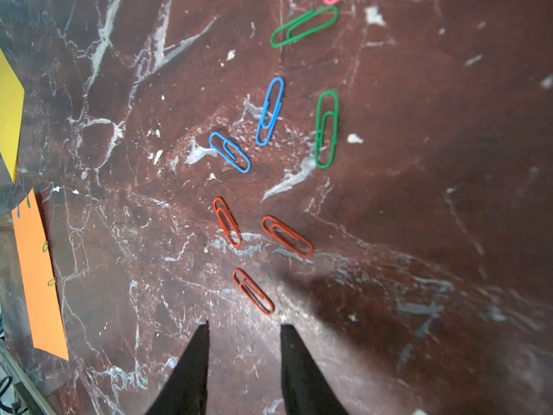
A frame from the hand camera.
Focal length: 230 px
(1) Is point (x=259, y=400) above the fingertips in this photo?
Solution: No.
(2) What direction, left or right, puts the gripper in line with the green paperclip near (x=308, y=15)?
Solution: Right.
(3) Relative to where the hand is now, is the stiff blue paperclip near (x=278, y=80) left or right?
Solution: Right.
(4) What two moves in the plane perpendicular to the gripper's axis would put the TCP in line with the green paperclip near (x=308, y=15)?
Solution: 0.026 metres to the right, 0.110 metres up.
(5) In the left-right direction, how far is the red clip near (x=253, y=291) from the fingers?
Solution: 0.004 metres to the right.
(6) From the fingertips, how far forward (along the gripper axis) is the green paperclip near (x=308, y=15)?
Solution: 0.057 metres.
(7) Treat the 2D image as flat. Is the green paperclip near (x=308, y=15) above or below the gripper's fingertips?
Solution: Above.
